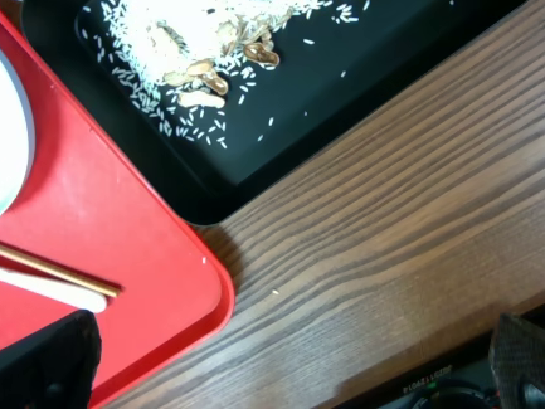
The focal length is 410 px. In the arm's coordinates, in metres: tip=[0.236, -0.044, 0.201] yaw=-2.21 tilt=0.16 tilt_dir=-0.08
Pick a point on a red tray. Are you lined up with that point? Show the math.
Red tray: pixel (87, 219)
Spot straight below the gripper: (319, 156)
Error right in the picture: about -0.191 m
Error up in the picture: about -0.068 m
Picture right, in the arm's axes = (cos(yaw), sin(yaw)) = (cos(-2.21), sin(-2.21)) = (-0.597, -0.803)
Picture up, in the arm's axes = (-sin(yaw), cos(yaw)) = (0.803, -0.597)
Move = error right * picture right + error up * picture up = -0.191 * (-0.597, -0.803) + (-0.068) * (0.803, -0.597) = (0.059, 0.194) m
New position = tip + move = (0.236, -0.044) + (0.059, 0.194) = (0.295, 0.150) m
Distance to move = sqrt(0.059^2 + 0.194^2) = 0.203 m
Lined up (within 0.02 m)? 0.203 >= 0.02, so no
